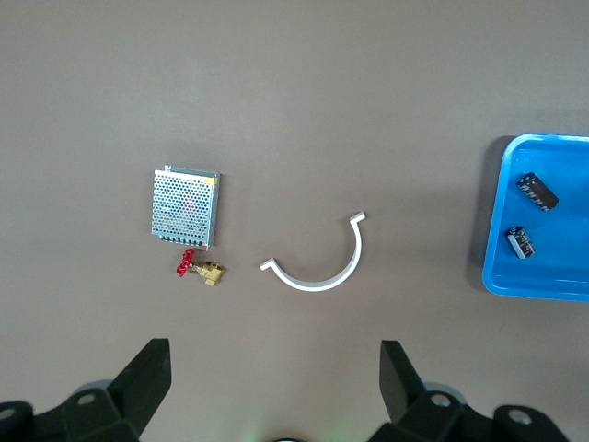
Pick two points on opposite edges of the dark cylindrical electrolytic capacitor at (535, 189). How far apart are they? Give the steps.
Actual span ≈ 6.8 cm
Edges: (522, 176), (553, 207)
Apparent span = √((553 − 522)² + (207 − 176)²) = 44 px
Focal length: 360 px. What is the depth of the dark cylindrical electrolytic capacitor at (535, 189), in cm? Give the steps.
Distance from the camera = focal length × actual span ÷ apparent span = 360 × 6.8 ÷ 44 = 55.6 cm
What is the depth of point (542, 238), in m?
0.596
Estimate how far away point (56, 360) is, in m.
0.703
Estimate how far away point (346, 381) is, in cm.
67.4
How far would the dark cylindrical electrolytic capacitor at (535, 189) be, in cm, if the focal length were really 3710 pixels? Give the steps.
Distance from the camera = focal length × actual span ÷ apparent span = 3710 × 6.8 ÷ 44 = 573.4 cm
